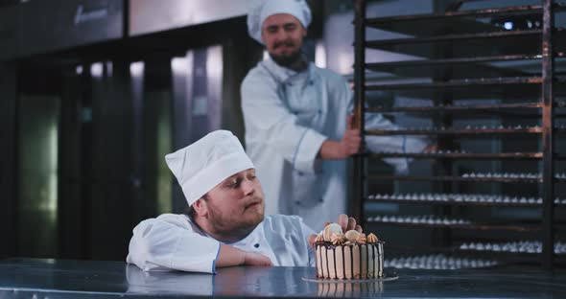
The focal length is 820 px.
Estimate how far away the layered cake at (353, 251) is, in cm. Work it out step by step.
Opposite edges: (315, 251), (383, 251)
Physical size ≈ 15.7 cm
Apparent size = 383 - 315 = 68 px
Distance from the camera = focal length · physical size / apparent size = 820 · 15.7 / 68 = 189.3 cm
